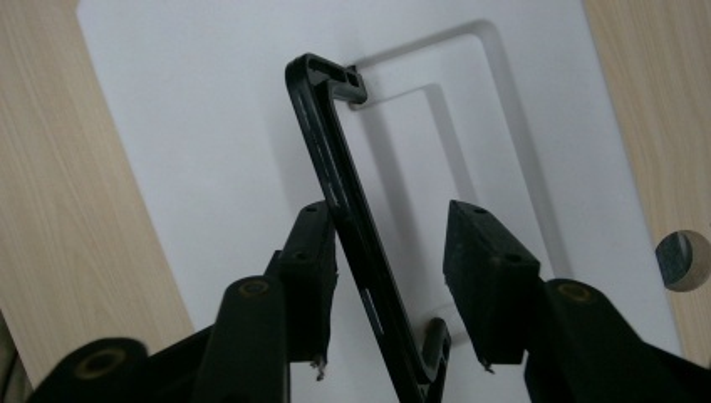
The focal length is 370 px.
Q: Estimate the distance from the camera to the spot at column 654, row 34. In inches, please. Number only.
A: 10.7
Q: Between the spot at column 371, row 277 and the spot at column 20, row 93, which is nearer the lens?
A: spot at column 371, row 277
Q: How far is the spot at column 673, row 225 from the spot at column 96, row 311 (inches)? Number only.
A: 17.8
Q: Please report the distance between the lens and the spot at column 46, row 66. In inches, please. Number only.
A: 10.3
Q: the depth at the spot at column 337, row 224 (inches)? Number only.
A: 3.5
